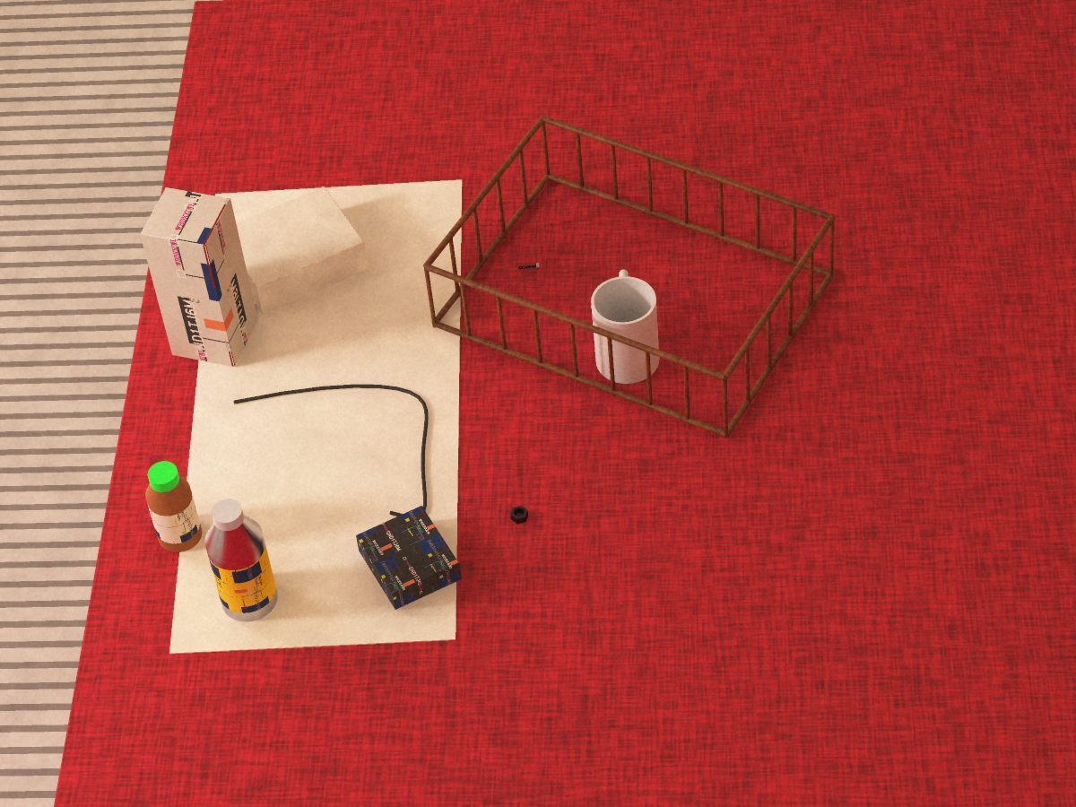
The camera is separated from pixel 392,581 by 2.6 m.
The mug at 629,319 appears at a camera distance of 2.8 m.
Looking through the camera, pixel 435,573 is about 2.6 m away.
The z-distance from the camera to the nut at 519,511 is 2.7 m.
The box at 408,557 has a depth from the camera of 2.7 m.
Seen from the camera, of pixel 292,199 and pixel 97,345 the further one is pixel 97,345.
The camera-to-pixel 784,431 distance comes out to 2.8 m.
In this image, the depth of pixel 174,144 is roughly 3.1 m.
